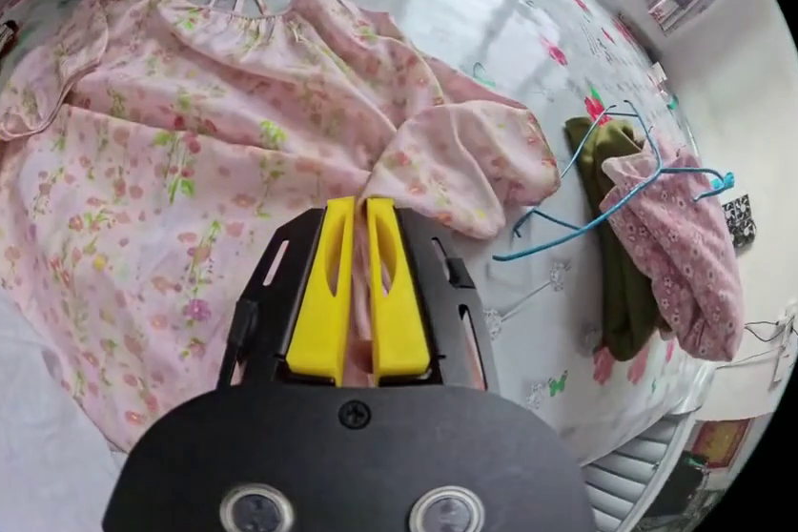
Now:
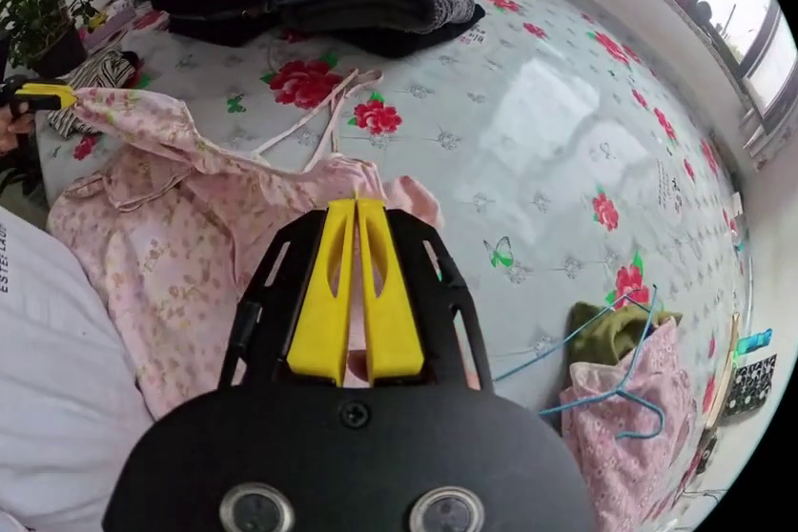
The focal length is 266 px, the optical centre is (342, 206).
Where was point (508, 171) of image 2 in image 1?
[453, 11]
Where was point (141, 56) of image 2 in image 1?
[19, 20]
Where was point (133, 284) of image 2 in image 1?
[30, 249]
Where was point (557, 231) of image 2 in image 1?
[519, 60]
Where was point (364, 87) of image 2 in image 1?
out of view
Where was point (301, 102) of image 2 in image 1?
out of view
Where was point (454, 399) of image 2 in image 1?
on the gripper
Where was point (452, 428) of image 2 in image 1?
on the gripper
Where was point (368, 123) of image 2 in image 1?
out of view
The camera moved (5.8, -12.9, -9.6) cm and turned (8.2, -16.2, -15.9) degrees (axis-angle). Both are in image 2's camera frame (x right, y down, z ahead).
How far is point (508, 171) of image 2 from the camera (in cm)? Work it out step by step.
Same point in image 1: (453, 11)
Lens distortion: too large to triangulate
Estimated depth ~ 39.3 cm
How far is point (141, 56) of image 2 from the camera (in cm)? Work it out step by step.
Same point in image 1: (19, 20)
Lens distortion: too large to triangulate
Estimated depth ~ 54.9 cm
